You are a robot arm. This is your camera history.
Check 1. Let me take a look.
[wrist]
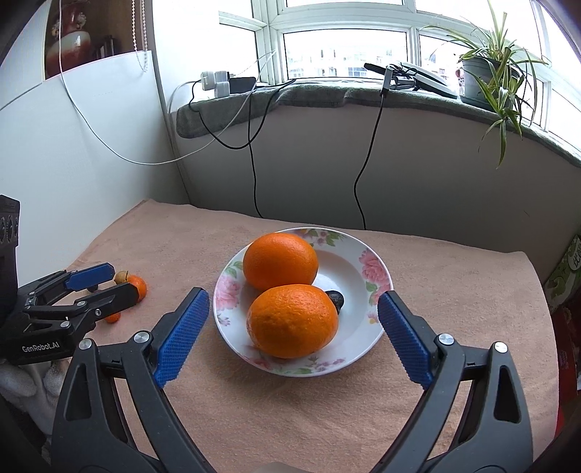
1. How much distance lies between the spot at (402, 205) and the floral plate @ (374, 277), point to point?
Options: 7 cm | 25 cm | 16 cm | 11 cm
25 cm
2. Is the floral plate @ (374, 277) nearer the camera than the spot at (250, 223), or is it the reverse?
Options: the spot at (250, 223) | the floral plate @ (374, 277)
the floral plate @ (374, 277)
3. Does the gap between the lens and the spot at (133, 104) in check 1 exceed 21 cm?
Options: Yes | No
Yes
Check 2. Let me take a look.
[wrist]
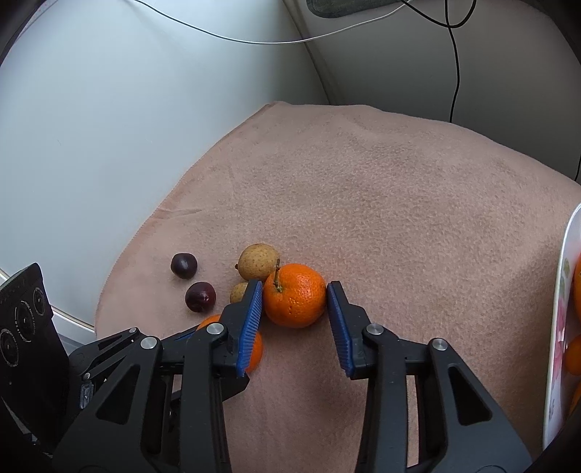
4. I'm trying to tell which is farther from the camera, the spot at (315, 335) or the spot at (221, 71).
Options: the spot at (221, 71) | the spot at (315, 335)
the spot at (221, 71)
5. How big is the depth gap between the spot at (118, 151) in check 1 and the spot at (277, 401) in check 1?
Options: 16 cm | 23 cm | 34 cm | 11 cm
23 cm
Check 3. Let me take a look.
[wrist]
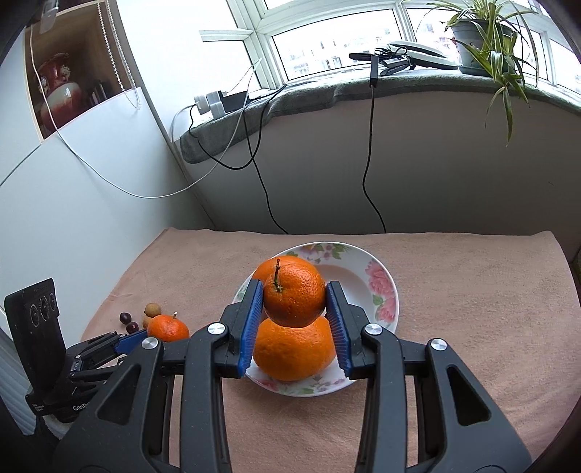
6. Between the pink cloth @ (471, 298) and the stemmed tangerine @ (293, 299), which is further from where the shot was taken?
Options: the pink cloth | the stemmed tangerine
the pink cloth
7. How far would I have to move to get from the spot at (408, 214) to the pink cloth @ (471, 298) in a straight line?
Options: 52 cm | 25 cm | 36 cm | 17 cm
25 cm
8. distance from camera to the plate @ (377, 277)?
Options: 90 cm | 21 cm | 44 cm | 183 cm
21 cm
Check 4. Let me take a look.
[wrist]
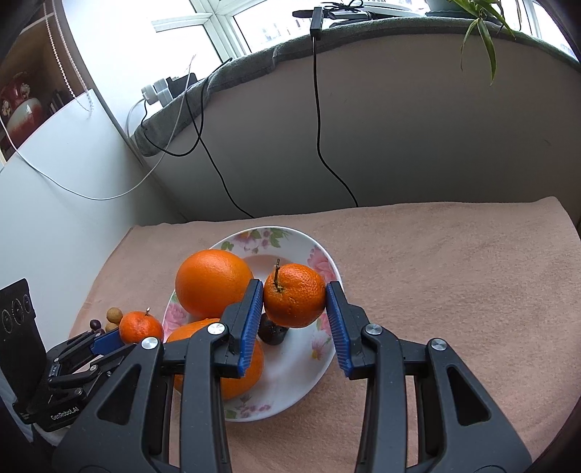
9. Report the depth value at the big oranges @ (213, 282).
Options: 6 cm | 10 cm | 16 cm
16 cm
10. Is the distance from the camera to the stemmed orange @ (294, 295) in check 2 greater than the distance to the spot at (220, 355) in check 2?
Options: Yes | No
Yes
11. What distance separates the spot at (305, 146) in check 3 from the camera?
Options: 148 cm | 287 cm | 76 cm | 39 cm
39 cm
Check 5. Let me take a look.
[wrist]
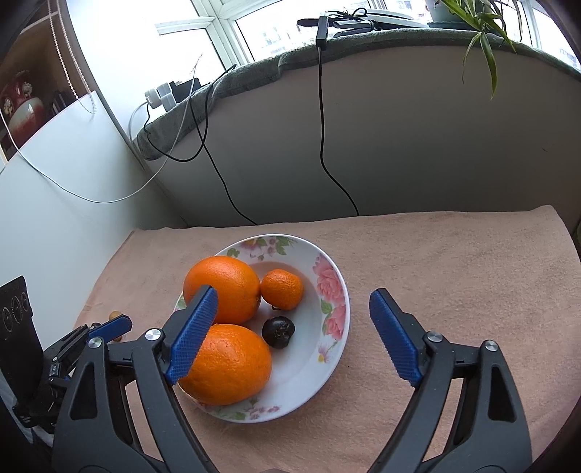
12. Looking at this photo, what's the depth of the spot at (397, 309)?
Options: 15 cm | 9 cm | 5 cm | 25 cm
9 cm
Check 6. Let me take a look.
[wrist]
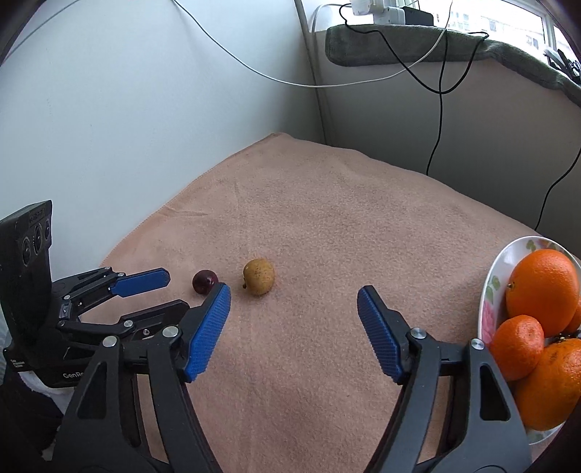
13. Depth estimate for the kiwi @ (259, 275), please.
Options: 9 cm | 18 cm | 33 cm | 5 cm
18 cm
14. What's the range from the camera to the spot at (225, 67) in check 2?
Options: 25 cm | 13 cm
25 cm
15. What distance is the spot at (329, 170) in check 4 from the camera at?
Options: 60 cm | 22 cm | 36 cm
36 cm
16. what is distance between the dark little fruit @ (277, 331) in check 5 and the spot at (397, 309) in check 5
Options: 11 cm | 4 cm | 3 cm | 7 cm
11 cm
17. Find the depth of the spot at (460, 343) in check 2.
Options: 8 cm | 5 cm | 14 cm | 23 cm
8 cm
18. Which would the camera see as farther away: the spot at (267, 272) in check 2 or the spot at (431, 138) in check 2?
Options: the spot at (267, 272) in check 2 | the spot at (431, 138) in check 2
the spot at (431, 138) in check 2
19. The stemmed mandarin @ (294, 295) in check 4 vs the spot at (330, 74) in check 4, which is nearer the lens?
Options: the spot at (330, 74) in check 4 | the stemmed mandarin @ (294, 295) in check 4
the stemmed mandarin @ (294, 295) in check 4
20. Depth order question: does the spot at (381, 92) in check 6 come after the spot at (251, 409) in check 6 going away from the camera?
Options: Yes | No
Yes
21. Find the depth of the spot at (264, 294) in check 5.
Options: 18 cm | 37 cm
18 cm
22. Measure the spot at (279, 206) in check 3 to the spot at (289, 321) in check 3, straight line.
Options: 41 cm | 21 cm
41 cm
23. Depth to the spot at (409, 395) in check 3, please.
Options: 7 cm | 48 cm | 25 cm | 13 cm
13 cm
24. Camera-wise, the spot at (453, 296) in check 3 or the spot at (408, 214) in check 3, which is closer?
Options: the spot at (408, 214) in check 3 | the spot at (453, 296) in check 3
the spot at (453, 296) in check 3
